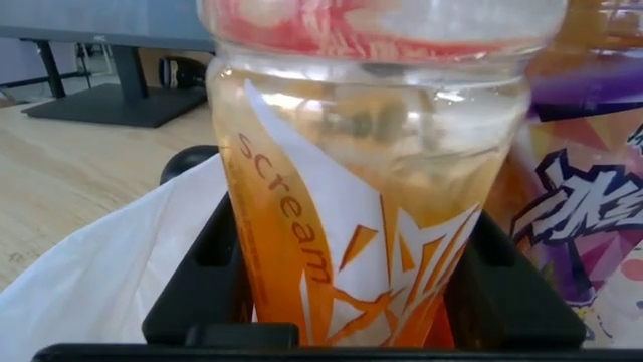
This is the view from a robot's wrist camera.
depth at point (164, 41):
52.2 cm
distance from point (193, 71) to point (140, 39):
18.4 cm
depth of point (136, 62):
58.2 cm
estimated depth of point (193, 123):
54.8 cm
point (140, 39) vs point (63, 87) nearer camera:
point (140, 39)
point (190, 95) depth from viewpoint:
64.0 cm
